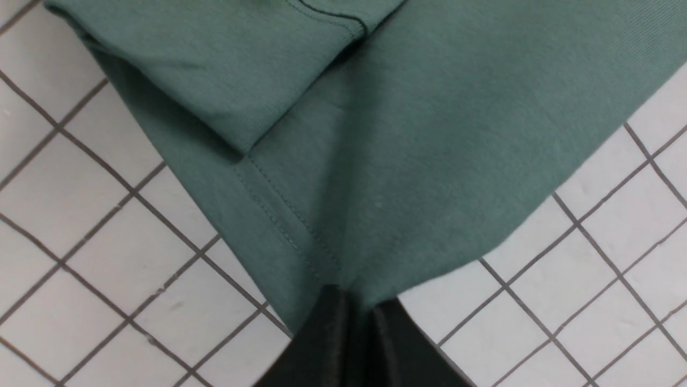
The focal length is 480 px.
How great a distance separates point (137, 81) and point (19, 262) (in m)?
0.108

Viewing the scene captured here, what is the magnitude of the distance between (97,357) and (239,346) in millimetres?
65

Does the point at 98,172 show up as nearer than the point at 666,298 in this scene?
Yes

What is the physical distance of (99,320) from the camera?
22.4cm

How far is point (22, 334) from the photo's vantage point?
0.221m

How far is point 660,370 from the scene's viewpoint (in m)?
0.266

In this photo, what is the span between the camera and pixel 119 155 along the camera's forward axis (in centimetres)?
20.9

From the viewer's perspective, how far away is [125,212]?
21.4cm

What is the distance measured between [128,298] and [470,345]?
0.168 m

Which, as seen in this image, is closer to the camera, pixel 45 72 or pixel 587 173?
pixel 45 72

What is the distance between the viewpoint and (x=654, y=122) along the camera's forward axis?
0.237 metres

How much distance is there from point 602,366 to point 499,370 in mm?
58

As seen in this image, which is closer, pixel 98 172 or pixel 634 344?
pixel 98 172

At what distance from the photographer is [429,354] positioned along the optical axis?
84 millimetres

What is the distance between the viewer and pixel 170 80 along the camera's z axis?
0.513 ft

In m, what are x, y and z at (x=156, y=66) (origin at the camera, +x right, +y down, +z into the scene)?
(-0.060, -0.043, 0.155)

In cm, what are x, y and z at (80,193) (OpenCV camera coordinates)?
(-11.4, -0.3, 21.0)

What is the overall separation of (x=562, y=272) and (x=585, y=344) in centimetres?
4.4

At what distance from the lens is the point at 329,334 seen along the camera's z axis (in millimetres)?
90

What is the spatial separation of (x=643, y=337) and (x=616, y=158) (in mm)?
101

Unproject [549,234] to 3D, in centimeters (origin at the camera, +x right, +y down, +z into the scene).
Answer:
(10.1, 1.7, 24.2)
